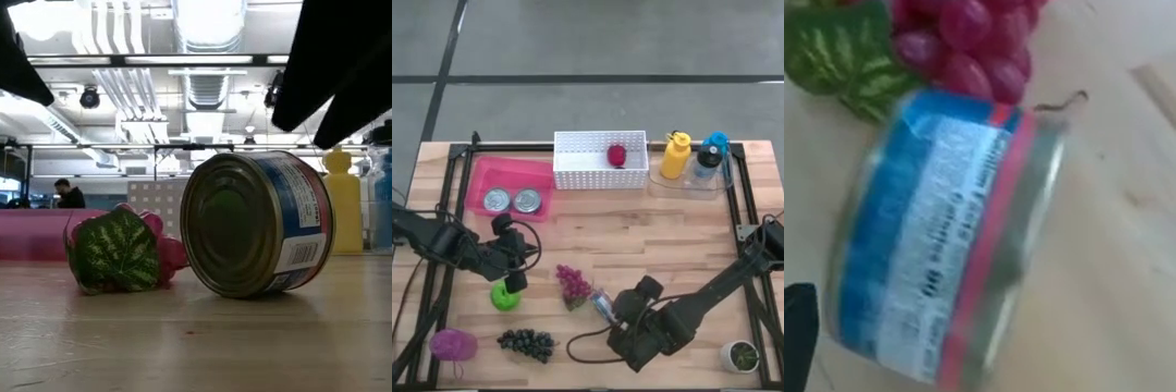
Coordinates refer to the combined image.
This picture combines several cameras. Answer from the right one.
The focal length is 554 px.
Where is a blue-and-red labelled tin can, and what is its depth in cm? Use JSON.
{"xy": [938, 239], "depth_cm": 12.2}
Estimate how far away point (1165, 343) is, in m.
0.199
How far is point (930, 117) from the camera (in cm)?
13.3
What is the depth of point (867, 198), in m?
0.126
